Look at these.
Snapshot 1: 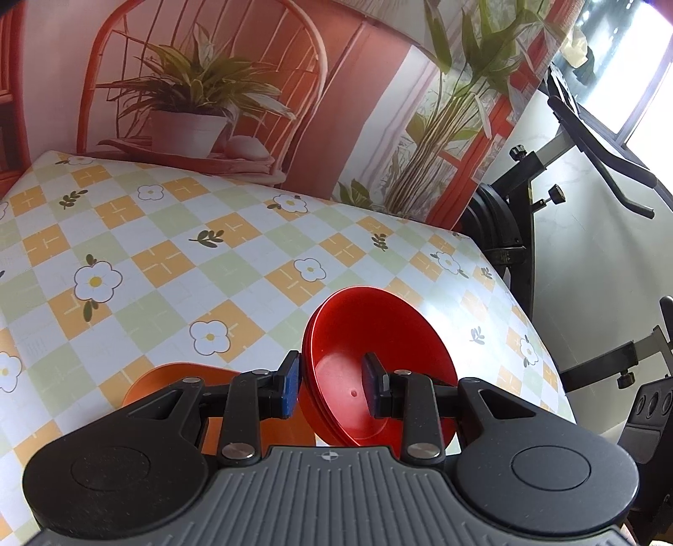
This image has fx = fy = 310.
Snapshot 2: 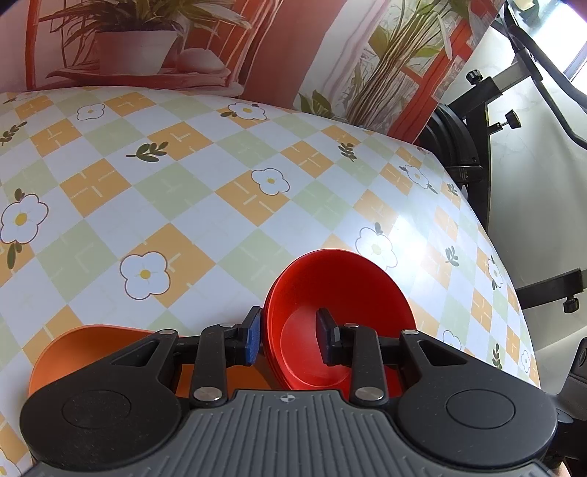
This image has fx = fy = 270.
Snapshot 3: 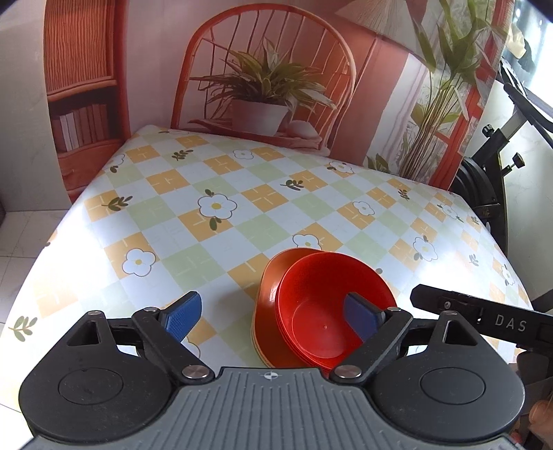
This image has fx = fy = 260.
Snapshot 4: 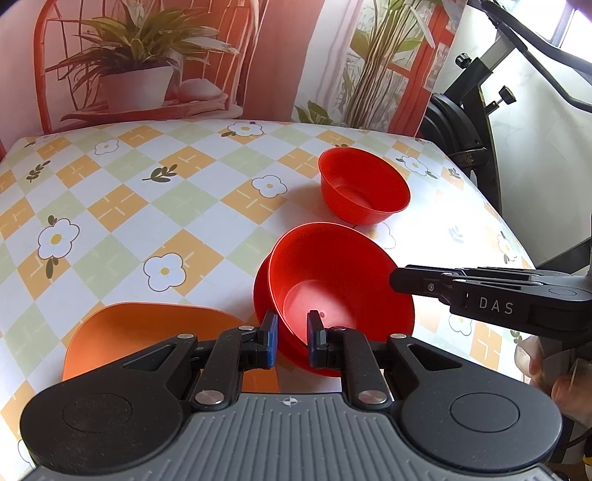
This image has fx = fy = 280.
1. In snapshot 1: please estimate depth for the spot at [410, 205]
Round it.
The camera is 77 cm from the spot at [410, 205].
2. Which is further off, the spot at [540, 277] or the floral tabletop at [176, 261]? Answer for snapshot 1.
Probably the spot at [540, 277].
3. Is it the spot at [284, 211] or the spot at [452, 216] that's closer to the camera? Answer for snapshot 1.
The spot at [284, 211] is nearer the lens.
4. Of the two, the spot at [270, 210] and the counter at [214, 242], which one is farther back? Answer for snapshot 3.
Probably the spot at [270, 210].
